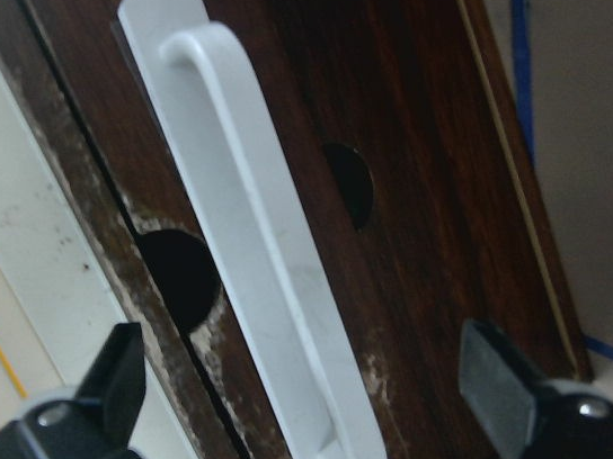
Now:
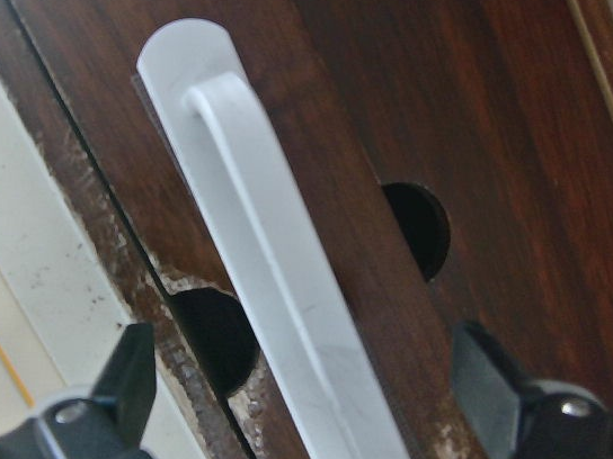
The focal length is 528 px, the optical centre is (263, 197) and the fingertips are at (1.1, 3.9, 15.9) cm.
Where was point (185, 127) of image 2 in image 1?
[160, 75]
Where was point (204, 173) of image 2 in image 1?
[177, 119]
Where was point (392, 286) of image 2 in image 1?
[330, 234]
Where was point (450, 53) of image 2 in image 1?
[373, 37]
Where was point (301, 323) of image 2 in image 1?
[275, 246]
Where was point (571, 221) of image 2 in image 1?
[461, 185]
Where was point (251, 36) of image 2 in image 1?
[217, 0]
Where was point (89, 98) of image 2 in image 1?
[69, 39]
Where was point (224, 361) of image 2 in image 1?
[188, 298]
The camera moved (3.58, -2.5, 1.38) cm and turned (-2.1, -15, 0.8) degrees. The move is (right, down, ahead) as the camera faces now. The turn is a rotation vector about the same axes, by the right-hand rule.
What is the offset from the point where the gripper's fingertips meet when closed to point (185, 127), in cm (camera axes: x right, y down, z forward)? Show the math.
Same point in image 1: (160, 75)
Lens distortion: small
With the camera's turn undone = (160, 75) rotated by (2.1, 15, -0.8) degrees = (297, 57)
Parallax in x = 297 - 185 = 112 px
Pixels from centre = 297 - 263 = 34 px
Depth = (focal length · move right - pixels from centre · move ahead) / parallax = (528 · 3.58 - 34 · 1.38) / 112 = (1890.24 - 46.92) / 112 = 1843.32 / 112 = 16.5 cm
Right of the camera = (x - centre x) · depth / focal length = (185 - 263) · 16.5 / 528 = -2.4 cm
Down from the camera = (y - centre y) · depth / focal length = (127 - 197) · 16.5 / 528 = -2.2 cm
From the fingertips = (right, down, depth) - fingertips = (-2.4, -2.2, 16.5) - (1.1, 3.9, 15.9) = (-3.5, -6.1, 0.6) cm
Between the fingers? no
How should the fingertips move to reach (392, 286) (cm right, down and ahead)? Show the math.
Same point in image 1: (330, 234)
Lens distortion: small
With the camera's turn undone = (330, 234) rotated by (2.1, 15, -0.8) degrees = (479, 214)
Parallax in x = 479 - 392 = 87 px
Pixels from centre = 479 - 263 = 216 px
Depth = (focal length · move right - pixels from centre · move ahead) / parallax = (528 · 3.58 - 216 · 1.38) / 87 = (1890.24 - 298.08) / 87 = 1592.16 / 87 = 18.3 cm
Right of the camera = (x - centre x) · depth / focal length = (392 - 263) · 18.3 / 528 = 4.5 cm
Down from the camera = (y - centre y) · depth / focal length = (286 - 197) · 18.3 / 528 = 3.1 cm
From the fingertips = (right, down, depth) - fingertips = (4.5, 3.1, 18.3) - (1.1, 3.9, 15.9) = (3.4, -0.8, 2.4) cm
Between the fingers? no
